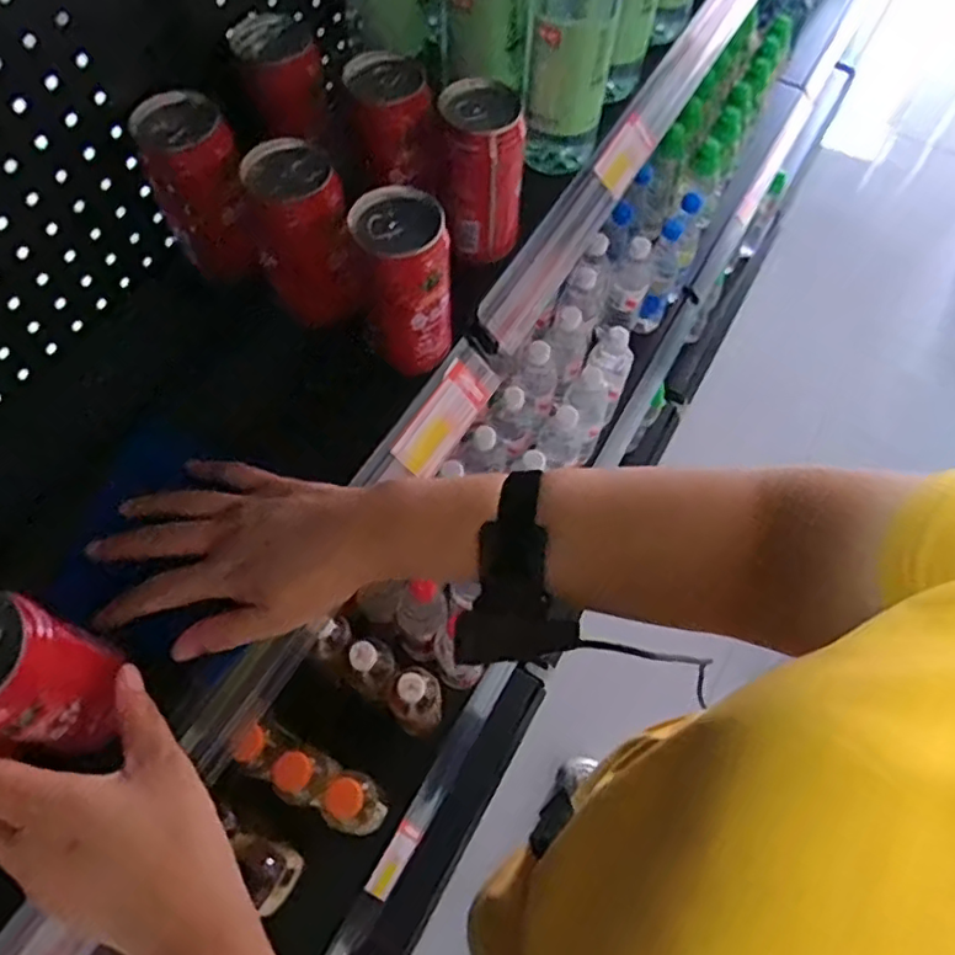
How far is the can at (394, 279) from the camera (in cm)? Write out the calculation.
Opposite edges: (384, 186), (428, 373)
Actual size ≈ 13.0 cm
Apparent size = √((428 - 384)² + (373 - 186)²) = 192 px
Focal length ≈ 720 px
Depth = focal length × actual size / apparent size = 720 × 13.0 / 192 = 48.8 cm
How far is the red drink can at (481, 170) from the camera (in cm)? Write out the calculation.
Opposite edges: (479, 77), (489, 264)
Actual size ≈ 14.0 cm
Apparent size = √((489 - 479)² + (264 - 77)²) = 187 px
Depth = focal length × actual size / apparent size = 720 × 14.0 / 187 = 53.9 cm
